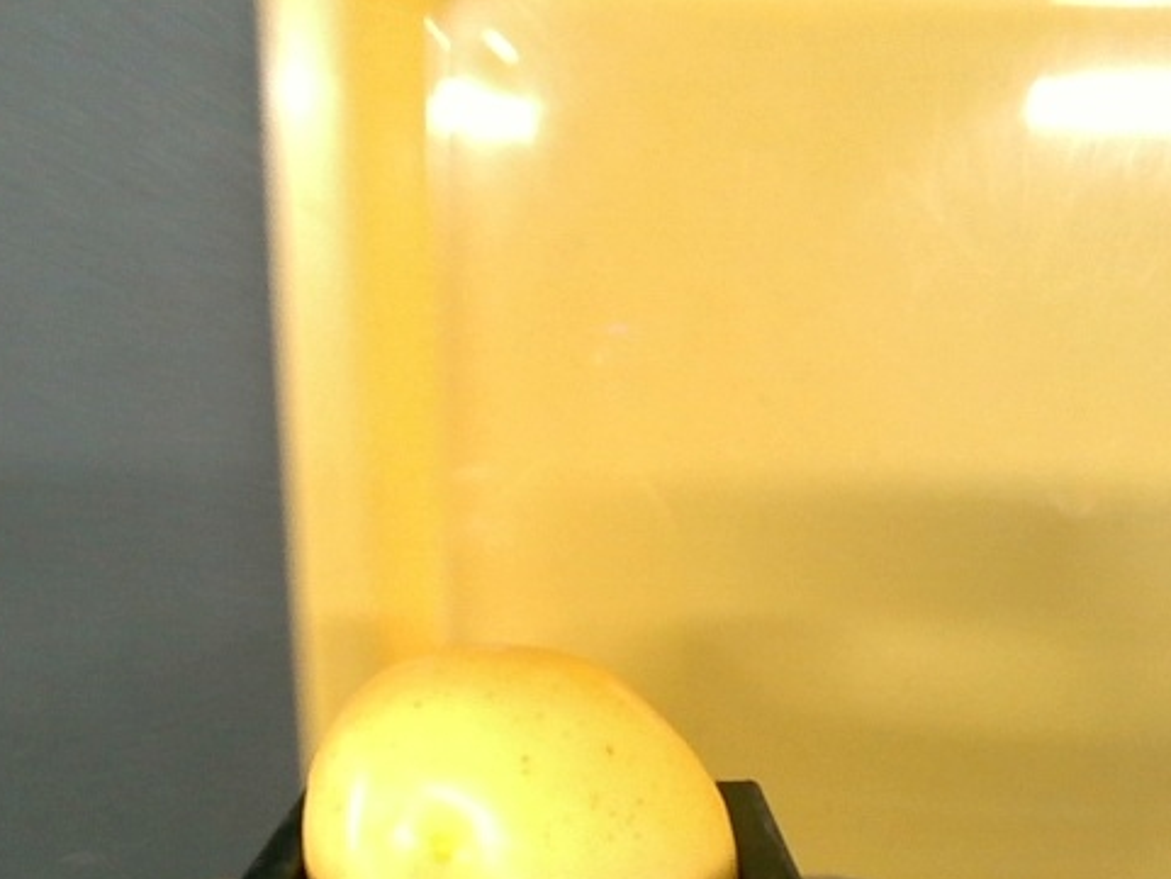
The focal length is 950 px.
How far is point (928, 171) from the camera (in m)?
0.198
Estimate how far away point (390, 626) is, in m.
0.200
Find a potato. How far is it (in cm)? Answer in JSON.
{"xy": [522, 850], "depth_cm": 11.6}
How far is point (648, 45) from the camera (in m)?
0.195
